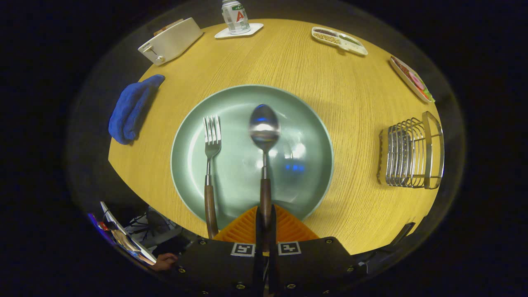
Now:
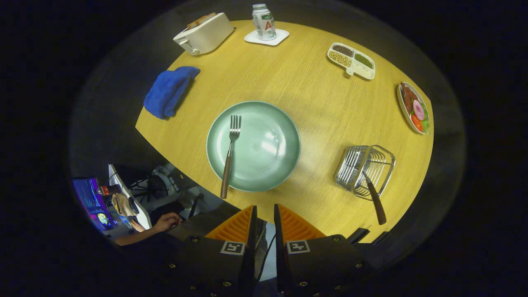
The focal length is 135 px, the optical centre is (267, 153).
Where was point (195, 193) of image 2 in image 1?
hidden
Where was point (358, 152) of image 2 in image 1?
moved
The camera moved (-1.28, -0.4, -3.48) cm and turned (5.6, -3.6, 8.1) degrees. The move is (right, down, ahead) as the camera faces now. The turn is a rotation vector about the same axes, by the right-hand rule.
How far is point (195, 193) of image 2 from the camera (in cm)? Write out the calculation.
Match in image 1: hidden, so can't triangulate
Depth by eye ≈ 102.0 cm
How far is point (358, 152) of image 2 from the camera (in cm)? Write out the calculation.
Match in image 1: it moved, so can't triangulate
Depth by eye ≈ 23.7 cm
